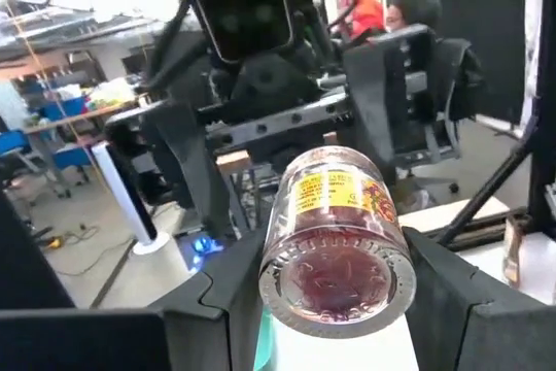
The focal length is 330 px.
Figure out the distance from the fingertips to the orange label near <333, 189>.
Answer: About 2.4 cm.
